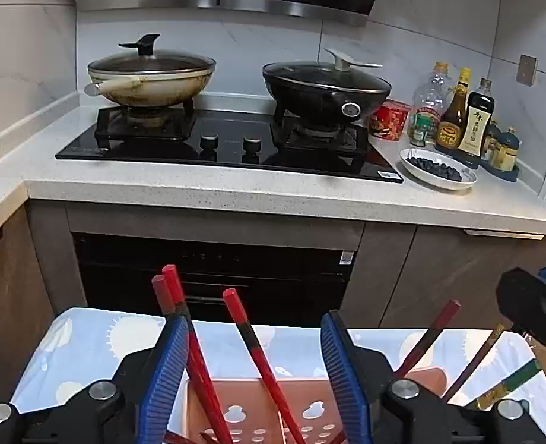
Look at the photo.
Prompt: Estimate how far from the lens point (48, 93) is. A rough figure will do.
Response: 871 mm.

Prompt: How far does the camera sit from point (524, 388)? A rough figure will do.
Response: 387 mm.

Prompt: Point (456, 27) or point (32, 95): which one is nearer the camera?
Response: Point (32, 95).

